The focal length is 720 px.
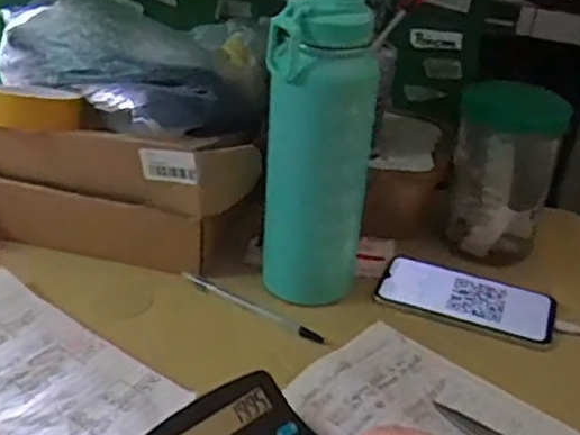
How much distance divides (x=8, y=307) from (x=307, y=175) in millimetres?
272

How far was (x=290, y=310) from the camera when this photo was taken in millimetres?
635

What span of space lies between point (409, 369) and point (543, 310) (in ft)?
0.488

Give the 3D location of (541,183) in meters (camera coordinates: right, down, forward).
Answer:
(0.234, -0.031, 0.653)

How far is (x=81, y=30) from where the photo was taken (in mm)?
696

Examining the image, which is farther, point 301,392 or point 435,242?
point 435,242

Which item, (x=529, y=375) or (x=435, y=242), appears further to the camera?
(x=435, y=242)

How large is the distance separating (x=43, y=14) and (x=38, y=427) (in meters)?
0.409

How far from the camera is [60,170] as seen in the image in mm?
642

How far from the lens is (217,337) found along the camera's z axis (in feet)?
1.985

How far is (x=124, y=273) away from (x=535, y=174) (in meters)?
0.393

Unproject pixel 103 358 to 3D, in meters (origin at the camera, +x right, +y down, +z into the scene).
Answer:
(-0.144, 0.109, 0.571)

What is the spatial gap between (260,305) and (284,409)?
0.149m

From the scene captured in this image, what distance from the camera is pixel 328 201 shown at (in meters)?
0.586

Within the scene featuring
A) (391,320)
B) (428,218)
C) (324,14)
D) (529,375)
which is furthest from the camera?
(428,218)

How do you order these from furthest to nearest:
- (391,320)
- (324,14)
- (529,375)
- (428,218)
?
(428,218) > (391,320) > (529,375) > (324,14)

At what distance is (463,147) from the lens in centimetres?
68.3

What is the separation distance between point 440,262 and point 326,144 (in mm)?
234

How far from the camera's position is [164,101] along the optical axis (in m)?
0.643

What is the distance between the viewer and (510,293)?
0.659 meters

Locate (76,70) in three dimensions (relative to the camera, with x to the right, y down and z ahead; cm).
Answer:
(-20.3, -14.1, 69.7)

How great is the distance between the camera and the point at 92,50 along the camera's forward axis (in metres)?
0.695
